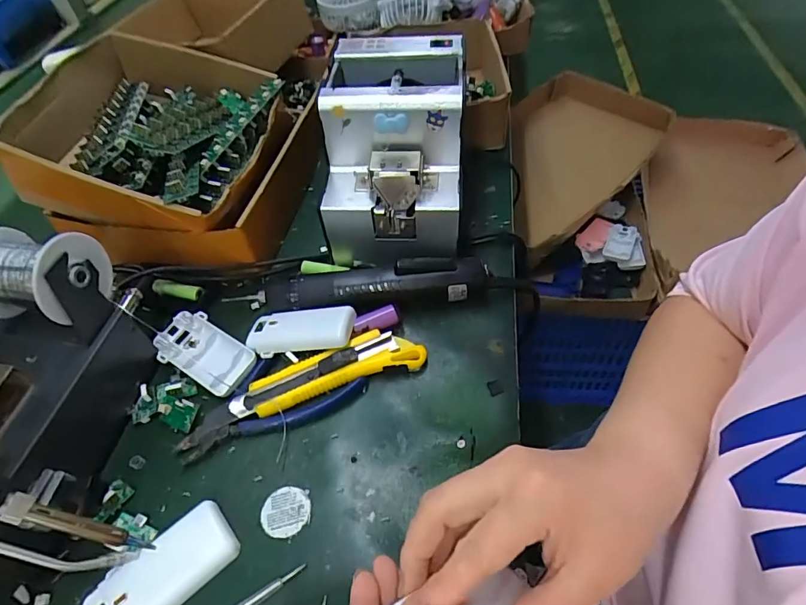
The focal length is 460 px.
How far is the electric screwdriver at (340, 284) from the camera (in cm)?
41.4
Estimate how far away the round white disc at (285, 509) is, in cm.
32.4
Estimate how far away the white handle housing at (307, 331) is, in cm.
39.9
